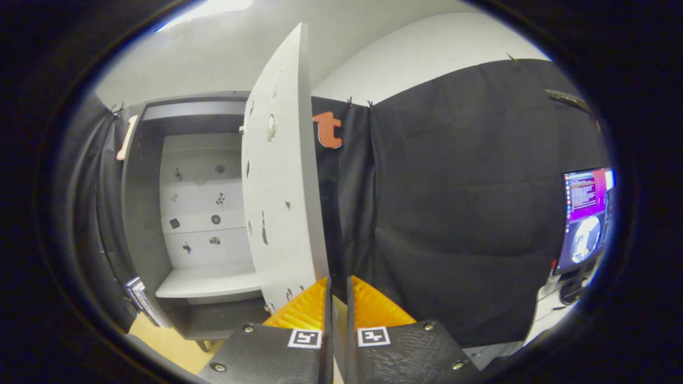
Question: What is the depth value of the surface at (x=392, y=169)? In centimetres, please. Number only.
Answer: 107.3

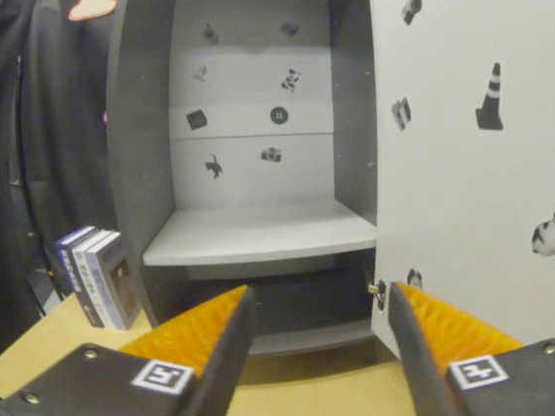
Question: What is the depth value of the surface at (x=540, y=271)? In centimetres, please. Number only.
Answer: 18.0

